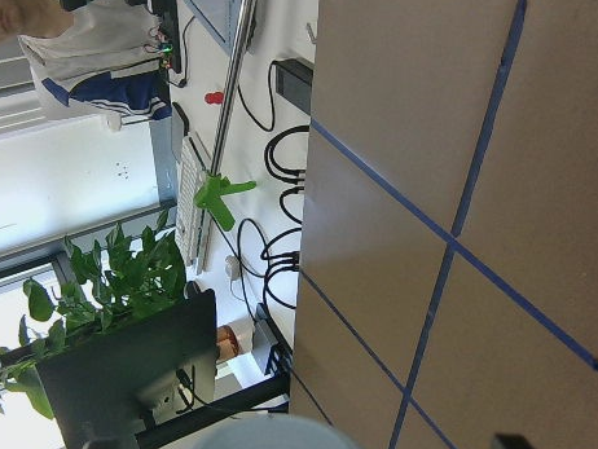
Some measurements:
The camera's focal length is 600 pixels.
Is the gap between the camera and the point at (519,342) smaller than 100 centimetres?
Yes
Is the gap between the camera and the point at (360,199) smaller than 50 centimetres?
No
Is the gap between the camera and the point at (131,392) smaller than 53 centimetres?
No
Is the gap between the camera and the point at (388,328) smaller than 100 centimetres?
Yes
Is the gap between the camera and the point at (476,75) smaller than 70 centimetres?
Yes
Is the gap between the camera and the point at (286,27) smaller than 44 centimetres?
No
